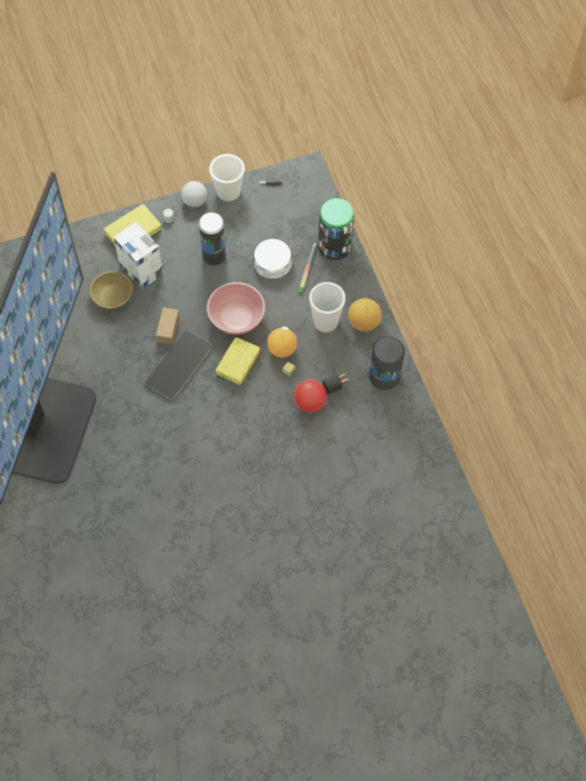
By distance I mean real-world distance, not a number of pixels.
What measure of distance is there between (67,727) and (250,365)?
2.669 ft

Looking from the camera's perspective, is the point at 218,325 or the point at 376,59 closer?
the point at 218,325

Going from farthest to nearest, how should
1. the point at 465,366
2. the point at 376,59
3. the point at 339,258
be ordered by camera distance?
the point at 376,59, the point at 465,366, the point at 339,258

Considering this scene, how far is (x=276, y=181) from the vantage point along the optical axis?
291.0 cm

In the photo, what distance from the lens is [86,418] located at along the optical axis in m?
2.65

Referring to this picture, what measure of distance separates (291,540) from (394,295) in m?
1.18

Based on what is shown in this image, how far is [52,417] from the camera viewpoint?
2648mm

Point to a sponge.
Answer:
[237,361]

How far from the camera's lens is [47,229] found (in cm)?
237.2

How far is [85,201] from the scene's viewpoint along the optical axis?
3677 millimetres

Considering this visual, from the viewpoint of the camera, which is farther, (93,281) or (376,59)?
(376,59)

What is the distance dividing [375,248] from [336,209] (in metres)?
0.90

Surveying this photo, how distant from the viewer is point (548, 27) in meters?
3.97

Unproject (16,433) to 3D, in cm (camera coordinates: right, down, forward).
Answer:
(-52.8, 8.2, 245.5)

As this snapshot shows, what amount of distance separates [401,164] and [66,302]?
4.819 feet

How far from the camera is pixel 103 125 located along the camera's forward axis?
3796mm

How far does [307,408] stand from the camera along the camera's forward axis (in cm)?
263.2

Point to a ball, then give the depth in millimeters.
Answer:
(194, 194), 2843 millimeters

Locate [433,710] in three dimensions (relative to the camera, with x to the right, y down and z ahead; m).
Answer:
(0.262, 0.597, 2.399)
